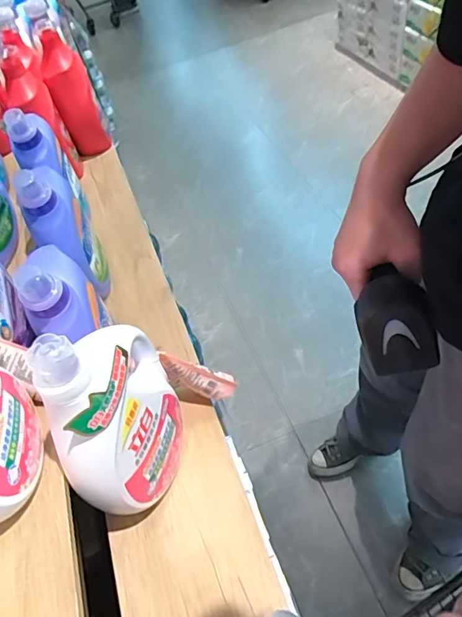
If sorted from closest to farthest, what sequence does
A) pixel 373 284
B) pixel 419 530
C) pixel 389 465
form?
1. pixel 373 284
2. pixel 419 530
3. pixel 389 465

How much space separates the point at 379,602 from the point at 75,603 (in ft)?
3.220

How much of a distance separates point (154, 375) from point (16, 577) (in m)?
0.288

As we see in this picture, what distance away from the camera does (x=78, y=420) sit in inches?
19.41

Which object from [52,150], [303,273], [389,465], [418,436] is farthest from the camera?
[303,273]

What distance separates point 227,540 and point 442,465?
1.142ft

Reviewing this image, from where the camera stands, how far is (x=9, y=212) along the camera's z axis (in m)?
0.921

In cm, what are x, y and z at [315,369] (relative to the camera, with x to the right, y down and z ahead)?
(30.6, 22.0, 169.5)

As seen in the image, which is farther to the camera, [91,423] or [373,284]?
[91,423]

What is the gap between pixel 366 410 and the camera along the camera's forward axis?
117.0 cm

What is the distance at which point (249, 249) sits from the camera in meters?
2.232

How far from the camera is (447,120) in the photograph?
16.94 inches

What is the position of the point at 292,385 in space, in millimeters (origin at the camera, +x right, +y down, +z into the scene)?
(222, 278, 1675)

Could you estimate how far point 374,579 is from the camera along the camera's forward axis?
4.054 feet

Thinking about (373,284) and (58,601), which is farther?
(58,601)

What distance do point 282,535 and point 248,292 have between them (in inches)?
40.35

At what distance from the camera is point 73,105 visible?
4.399 ft

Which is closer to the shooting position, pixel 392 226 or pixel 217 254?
pixel 392 226

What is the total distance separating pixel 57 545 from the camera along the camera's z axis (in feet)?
1.774

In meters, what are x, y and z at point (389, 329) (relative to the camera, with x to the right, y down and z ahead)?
(0.152, 0.020, 0.445)

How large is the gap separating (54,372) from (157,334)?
1.461 ft

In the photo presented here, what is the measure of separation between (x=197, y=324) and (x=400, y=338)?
1.545 meters

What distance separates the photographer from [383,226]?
45.6 cm
